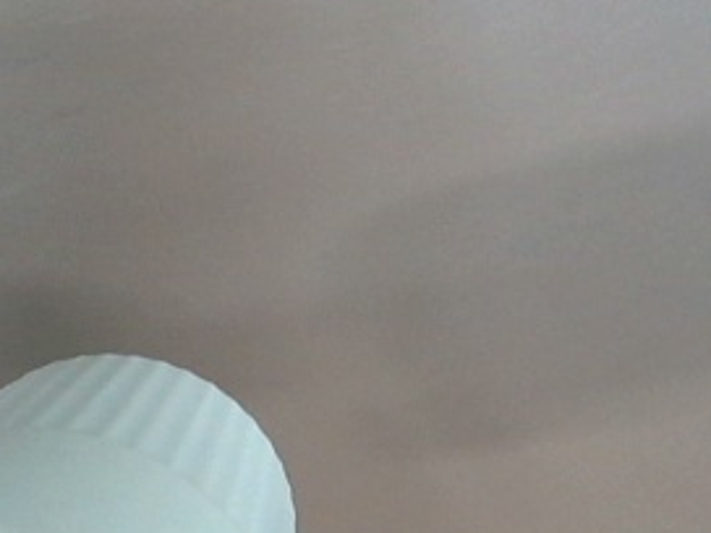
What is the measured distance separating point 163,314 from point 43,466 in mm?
206

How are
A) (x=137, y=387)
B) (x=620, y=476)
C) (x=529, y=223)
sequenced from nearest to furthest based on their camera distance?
(x=137, y=387), (x=529, y=223), (x=620, y=476)

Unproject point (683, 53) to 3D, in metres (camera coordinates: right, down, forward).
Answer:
(0.101, -0.065, 0.316)

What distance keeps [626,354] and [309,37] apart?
0.497 feet

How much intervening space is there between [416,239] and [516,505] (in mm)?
111

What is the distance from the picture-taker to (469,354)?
350mm

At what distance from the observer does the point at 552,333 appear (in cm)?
34.8

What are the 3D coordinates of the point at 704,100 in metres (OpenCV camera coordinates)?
(0.109, -0.052, 0.321)

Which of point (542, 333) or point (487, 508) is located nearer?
point (542, 333)

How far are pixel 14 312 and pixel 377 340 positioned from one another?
12.5 centimetres

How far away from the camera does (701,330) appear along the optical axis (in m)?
0.348

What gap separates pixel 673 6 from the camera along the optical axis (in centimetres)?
31.2

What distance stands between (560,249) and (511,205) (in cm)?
2.3

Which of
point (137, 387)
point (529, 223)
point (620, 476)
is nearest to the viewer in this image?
point (137, 387)

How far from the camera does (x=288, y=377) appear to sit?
35.3 cm

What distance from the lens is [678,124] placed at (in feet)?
1.063

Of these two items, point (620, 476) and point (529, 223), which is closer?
point (529, 223)

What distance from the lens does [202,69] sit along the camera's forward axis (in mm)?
317

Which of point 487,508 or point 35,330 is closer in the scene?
point 35,330

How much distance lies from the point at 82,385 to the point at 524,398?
21.1 centimetres

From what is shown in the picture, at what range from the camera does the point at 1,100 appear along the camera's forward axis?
32.0 centimetres

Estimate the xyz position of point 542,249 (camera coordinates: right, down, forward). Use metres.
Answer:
(0.062, -0.005, 0.338)

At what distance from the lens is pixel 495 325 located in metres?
0.347
